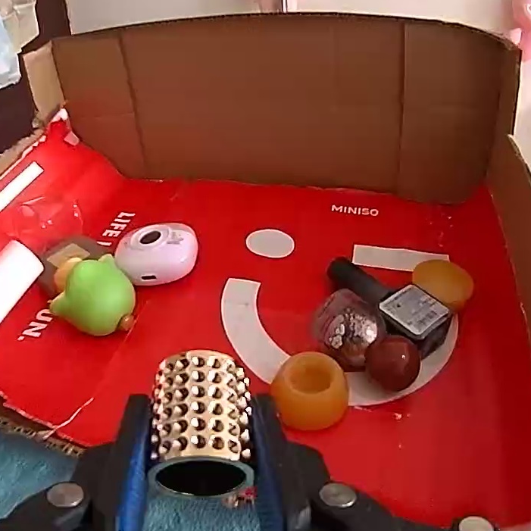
Is the black-capped dark bottle seen at x=406, y=307's pixel x-coordinate greater than half the image width? Answer: yes
If I poke the black-capped dark bottle seen at x=406, y=307 on its left side, will it slide toward the centre of the photo? Answer: no
To approach the amber disc from the side away from the studded gold cylinder seen at x=201, y=417, do I come in from the left or right, in the camera view? Answer: right
If a point cloud filter discards everything beyond a cutoff distance, which of the amber disc or the studded gold cylinder seen at x=201, y=417 could survive while the other is cut? Answer: the studded gold cylinder
With image rows numbered from the top starting at zero, is the row number of the studded gold cylinder seen at x=201, y=417 larger than that of the amber disc? Answer: yes
Say the amber disc is blown leftward. Does it drift toward the middle or the edge of the image? Answer: the middle
